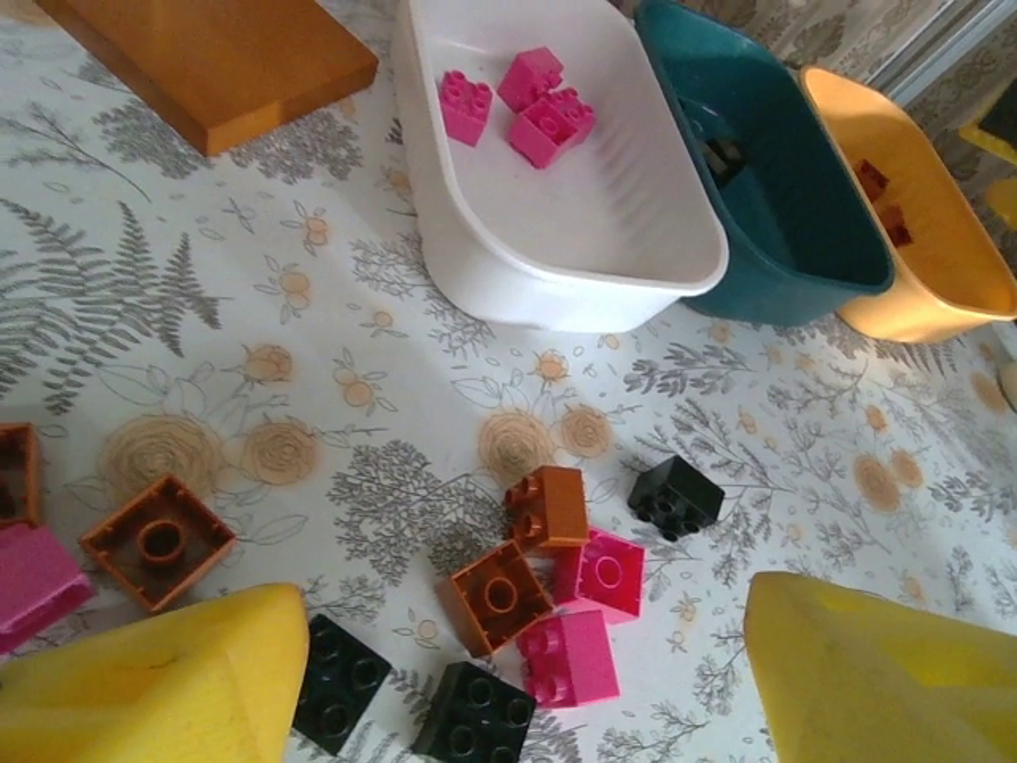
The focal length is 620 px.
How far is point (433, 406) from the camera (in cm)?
28.5
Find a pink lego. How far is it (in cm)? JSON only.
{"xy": [566, 650], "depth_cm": 22.5}
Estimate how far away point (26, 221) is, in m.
0.24
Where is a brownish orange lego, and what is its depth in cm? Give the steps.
Position in the image: (161, 544)
Opposite edges: (124, 507), (198, 581)
Apparent size = √((198 - 124)² + (581 - 507)²) = 105 px
Real size ≈ 3.4 cm
Depth = focal length × real size / apparent size = 620 × 3.4 / 105 = 20.1 cm
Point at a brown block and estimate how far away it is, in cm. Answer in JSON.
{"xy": [228, 70], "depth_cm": 30.0}
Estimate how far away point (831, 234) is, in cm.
44.5
